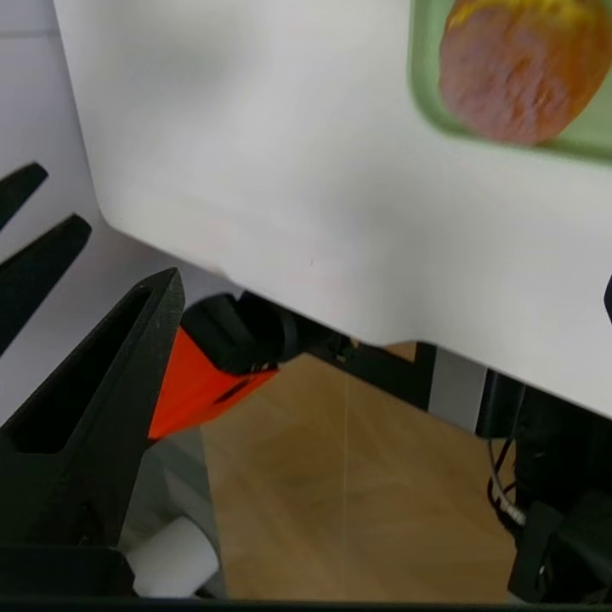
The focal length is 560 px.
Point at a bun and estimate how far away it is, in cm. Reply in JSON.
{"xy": [526, 65], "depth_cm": 22.3}
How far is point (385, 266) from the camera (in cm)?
38.2
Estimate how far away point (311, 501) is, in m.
1.90
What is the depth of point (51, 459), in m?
0.08
